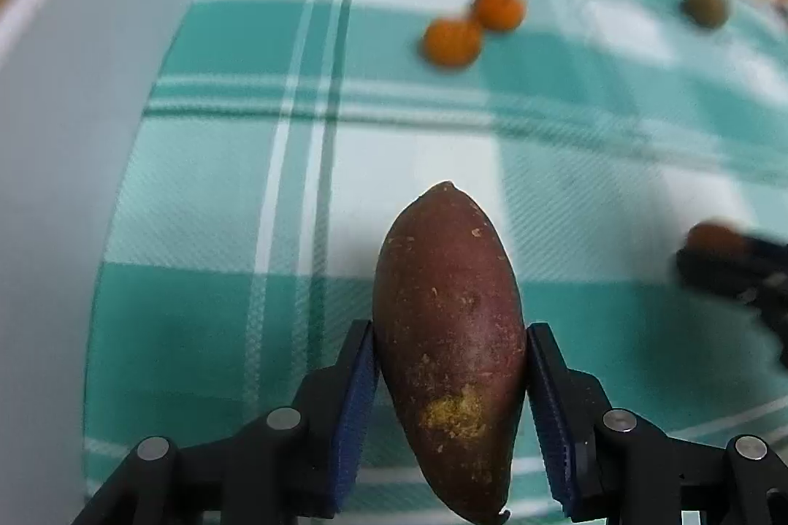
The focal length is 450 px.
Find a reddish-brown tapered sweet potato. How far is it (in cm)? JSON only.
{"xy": [448, 316], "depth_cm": 10.1}
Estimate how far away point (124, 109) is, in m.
0.160
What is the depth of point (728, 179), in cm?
25.4
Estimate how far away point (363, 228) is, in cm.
18.0
